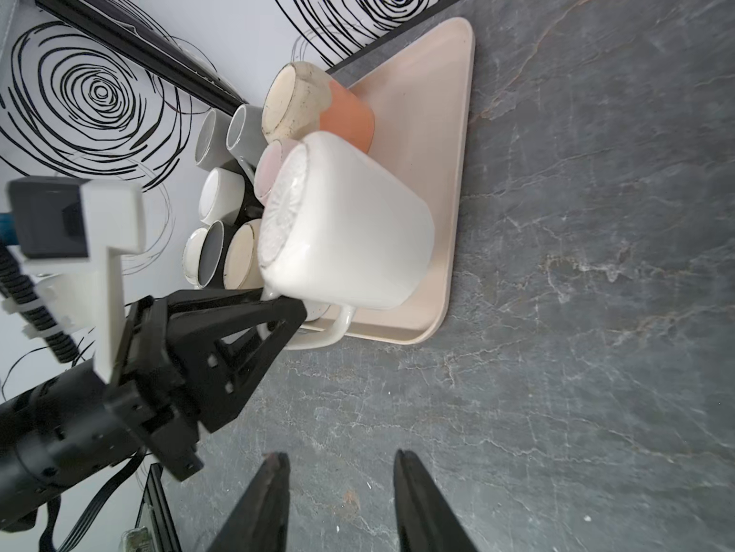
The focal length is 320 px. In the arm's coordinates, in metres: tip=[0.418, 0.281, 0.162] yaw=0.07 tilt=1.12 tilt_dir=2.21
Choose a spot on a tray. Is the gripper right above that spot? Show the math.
Tray: at (415, 92)
Where the gripper would land: (526, 445)
Offset right in the image ≈ -0.031 m
Offset up in the image ≈ 0.289 m
Image right, in the arm's axes = (cos(yaw), sin(yaw)) = (cos(0.07), sin(0.07)) = (0.998, 0.070)
Image up, in the arm's axes = (-sin(yaw), cos(yaw)) = (-0.070, 0.998)
Move = offset right × image right + offset up × image up = -0.031 × (0.998, 0.070) + 0.289 × (-0.070, 0.998) = (-0.051, 0.286) m
New position = tip + move = (0.418, 0.281) + (-0.051, 0.286) = (0.367, 0.567) m
Length of the move = √((-0.051)² + 0.286²) = 0.291 m
Lined up (within 0.02 m)? 0.291 ≥ 0.02, so no
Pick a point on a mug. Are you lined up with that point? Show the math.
Mug: at (346, 239)
Where the gripper would land: (526, 445)
Offset right in the image ≈ -0.025 m
Offset up in the image ≈ 0.094 m
Image right, in the arm's axes = (cos(yaw), sin(yaw)) = (cos(0.07), sin(0.07)) = (0.998, 0.070)
Image up, in the arm's axes = (-sin(yaw), cos(yaw)) = (-0.070, 0.998)
Move = offset right × image right + offset up × image up = -0.025 × (0.998, 0.070) + 0.094 × (-0.070, 0.998) = (-0.032, 0.092) m
New position = tip + move = (0.418, 0.281) + (-0.032, 0.092) = (0.386, 0.373) m
Length of the move = √((-0.032)² + 0.092²) = 0.097 m
Lined up (within 0.02 m)? 0.097 ≥ 0.02, so no
